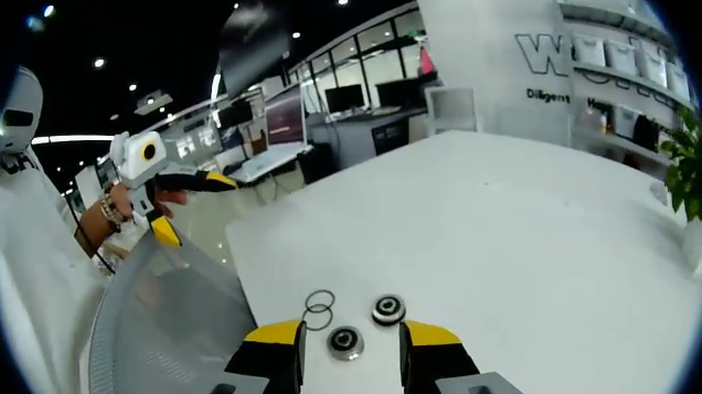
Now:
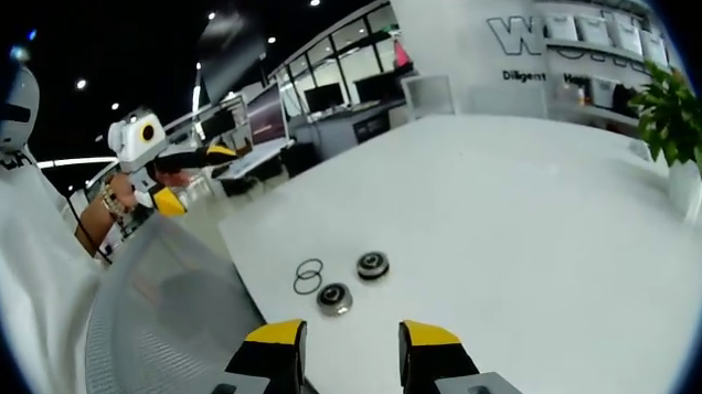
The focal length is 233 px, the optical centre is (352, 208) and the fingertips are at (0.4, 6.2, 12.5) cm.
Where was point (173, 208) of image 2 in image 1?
[169, 239]
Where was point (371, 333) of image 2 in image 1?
[381, 384]
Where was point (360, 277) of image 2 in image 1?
[374, 321]
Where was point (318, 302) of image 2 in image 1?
[328, 345]
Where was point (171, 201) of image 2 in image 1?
[167, 232]
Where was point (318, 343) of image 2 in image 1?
[325, 386]
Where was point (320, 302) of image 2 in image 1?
[331, 346]
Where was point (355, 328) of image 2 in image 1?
[366, 376]
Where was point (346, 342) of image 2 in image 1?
[355, 389]
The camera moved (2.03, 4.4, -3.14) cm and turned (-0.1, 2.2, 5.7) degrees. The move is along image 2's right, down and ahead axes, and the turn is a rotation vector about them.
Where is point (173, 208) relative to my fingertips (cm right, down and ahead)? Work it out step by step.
Match in image 1: (169, 239)
Lens distortion: too large to triangulate
Depth ~ 19.7 cm
Right of the camera ~ -19.2 cm
Down from the camera ~ -0.1 cm
From the fingertips = (right, down, depth) - fingertips = (-19.2, -0.1, 19.7) - (0.4, 6.2, 12.5) = (-19.6, -6.3, 7.2) cm
If I closed now, would that point be between the fingertips? no
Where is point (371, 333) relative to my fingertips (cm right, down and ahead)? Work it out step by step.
Match in image 1: (381, 384)
Lens distortion: too large to triangulate
Depth ~ 22.4 cm
Right of the camera ~ 2.0 cm
Down from the camera ~ 13.4 cm
From the fingertips = (right, down, depth) - fingertips = (2.0, 13.4, 22.4) - (0.4, 6.2, 12.5) = (1.6, 7.2, 9.9) cm
If I closed now, would that point be between the fingertips? no
